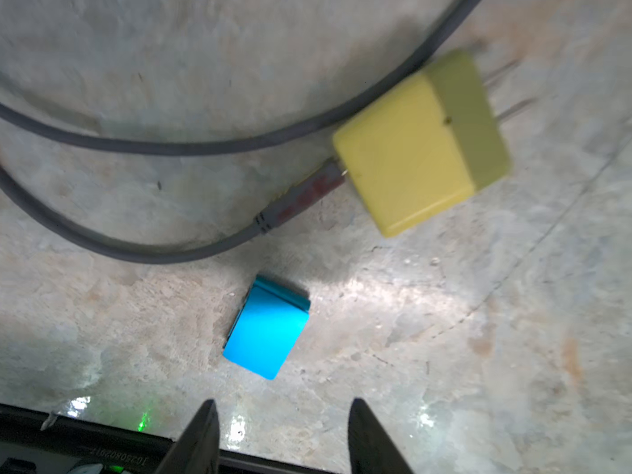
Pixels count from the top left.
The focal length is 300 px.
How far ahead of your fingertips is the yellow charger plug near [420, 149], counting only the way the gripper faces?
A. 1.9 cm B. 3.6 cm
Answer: B
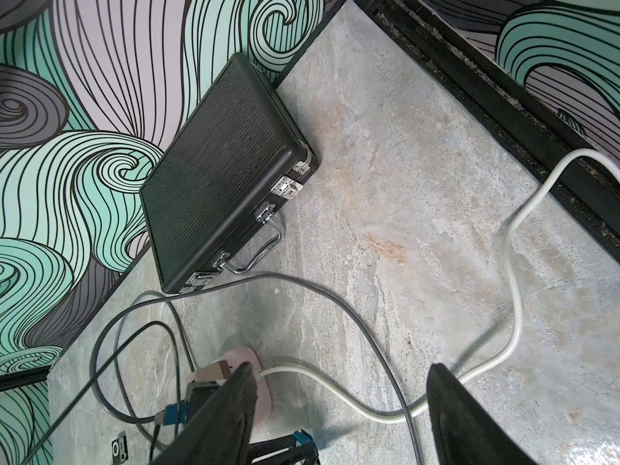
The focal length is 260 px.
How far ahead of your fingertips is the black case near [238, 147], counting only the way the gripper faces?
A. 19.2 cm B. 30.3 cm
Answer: B
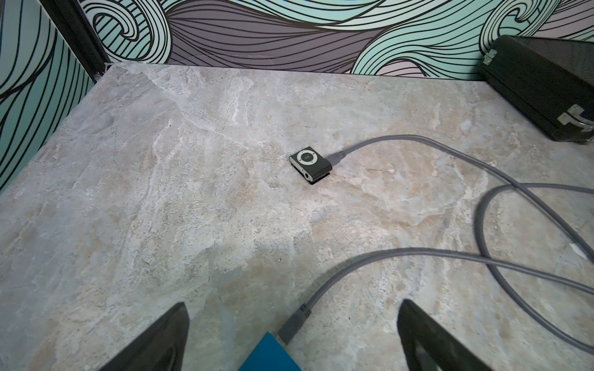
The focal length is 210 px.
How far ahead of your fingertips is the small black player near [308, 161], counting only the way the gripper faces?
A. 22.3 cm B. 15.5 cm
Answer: B
